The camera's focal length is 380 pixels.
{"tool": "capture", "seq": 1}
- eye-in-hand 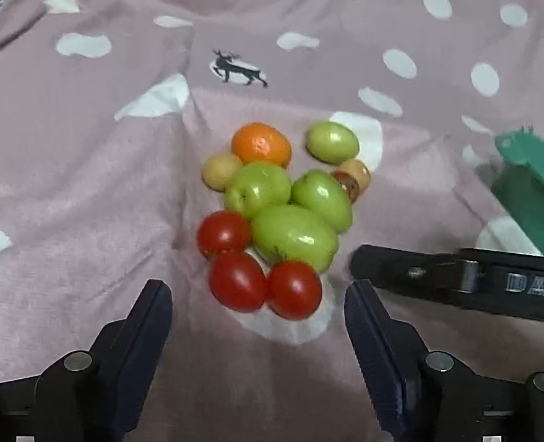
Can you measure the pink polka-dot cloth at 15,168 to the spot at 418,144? around 35.2 cm
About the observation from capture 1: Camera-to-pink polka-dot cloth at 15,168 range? around 20.6 cm
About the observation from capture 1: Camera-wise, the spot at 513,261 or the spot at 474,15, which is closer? the spot at 513,261
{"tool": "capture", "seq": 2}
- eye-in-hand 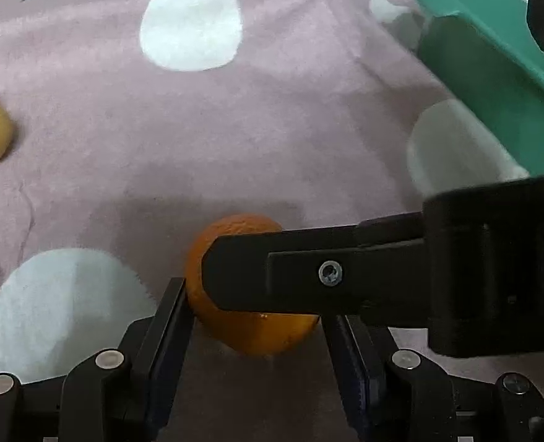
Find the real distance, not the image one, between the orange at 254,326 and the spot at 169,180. around 8.5 cm
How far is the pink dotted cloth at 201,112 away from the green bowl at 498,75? around 15.9 cm
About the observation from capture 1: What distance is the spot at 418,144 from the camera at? around 35.9 cm
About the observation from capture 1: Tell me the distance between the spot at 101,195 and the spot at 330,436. around 17.1 cm
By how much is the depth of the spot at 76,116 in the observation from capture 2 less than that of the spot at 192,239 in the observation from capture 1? 3.7 cm
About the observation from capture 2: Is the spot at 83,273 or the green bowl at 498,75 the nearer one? the spot at 83,273
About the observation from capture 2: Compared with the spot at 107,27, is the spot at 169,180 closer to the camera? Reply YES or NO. YES
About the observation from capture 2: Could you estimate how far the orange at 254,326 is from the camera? around 10.1 cm
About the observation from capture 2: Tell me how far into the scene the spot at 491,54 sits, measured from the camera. around 16.1 cm
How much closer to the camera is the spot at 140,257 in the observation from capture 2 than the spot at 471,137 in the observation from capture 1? 36.0 cm
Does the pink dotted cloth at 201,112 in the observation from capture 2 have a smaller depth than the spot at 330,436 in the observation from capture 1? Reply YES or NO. NO
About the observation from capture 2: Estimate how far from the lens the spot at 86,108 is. around 17.3 cm
